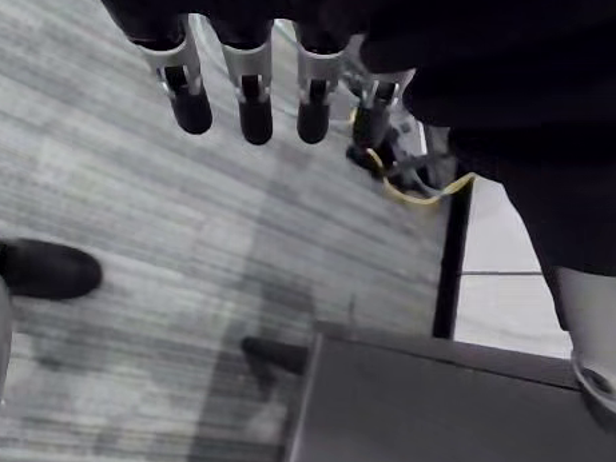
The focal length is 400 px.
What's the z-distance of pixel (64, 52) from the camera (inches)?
Somewhere near 21.1in.
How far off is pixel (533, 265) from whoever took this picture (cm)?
Looks like 74.3cm.
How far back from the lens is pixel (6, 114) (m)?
0.493m from the camera.
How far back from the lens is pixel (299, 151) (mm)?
Its depth is about 731mm.
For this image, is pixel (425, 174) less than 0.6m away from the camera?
no
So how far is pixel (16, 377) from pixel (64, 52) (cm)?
~42.6cm
